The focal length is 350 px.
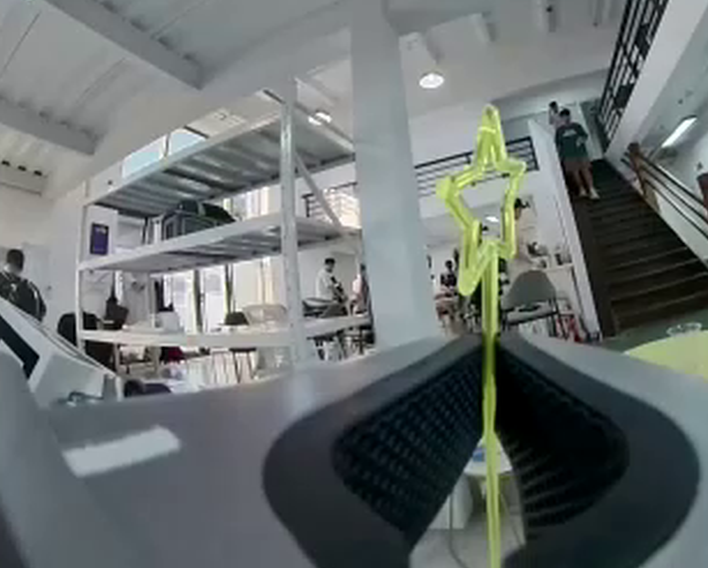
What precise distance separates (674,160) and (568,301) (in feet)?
12.220

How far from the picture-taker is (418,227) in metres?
1.641

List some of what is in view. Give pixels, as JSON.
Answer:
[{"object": "star stick", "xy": [490, 342]}]

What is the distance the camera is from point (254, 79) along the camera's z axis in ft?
7.172

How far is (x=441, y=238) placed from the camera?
6.794 meters

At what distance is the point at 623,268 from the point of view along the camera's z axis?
3.020m

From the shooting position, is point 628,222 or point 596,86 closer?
point 628,222

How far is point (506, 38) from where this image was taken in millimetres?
6029

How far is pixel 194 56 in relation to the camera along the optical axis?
2.240m

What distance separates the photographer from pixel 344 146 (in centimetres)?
167.2

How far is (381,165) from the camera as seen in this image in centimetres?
155.3

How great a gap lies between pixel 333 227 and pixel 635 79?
4.542 meters

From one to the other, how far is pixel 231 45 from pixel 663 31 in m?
3.657

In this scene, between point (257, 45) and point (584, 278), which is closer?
point (257, 45)

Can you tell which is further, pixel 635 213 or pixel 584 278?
pixel 635 213

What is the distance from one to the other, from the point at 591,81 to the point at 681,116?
338.4 cm

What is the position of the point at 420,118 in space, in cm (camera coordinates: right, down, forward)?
(137.9, -378.0, 748.6)

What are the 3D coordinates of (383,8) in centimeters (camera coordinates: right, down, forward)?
(5.1, -149.2, 158.0)
